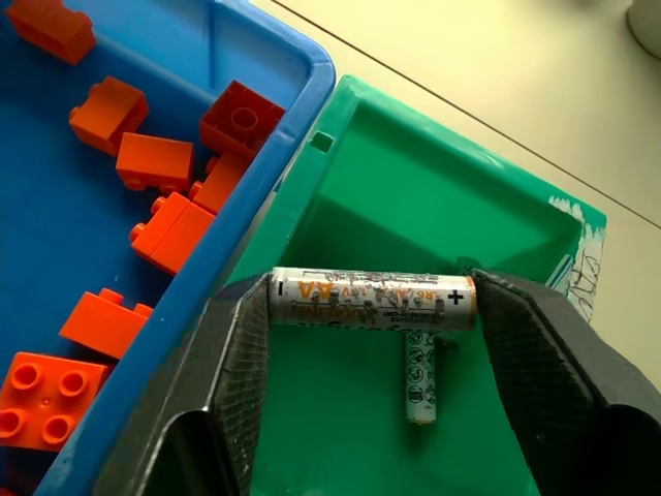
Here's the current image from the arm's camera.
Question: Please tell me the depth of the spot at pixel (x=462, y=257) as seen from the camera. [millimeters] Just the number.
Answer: 196

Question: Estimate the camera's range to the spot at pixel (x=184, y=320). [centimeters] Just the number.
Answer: 11.9

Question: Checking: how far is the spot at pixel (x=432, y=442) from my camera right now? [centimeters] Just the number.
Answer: 17.9

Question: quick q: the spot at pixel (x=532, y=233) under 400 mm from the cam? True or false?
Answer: true

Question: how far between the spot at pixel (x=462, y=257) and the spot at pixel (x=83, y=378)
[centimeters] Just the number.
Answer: 16.6

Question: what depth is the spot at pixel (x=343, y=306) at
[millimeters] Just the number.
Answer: 98

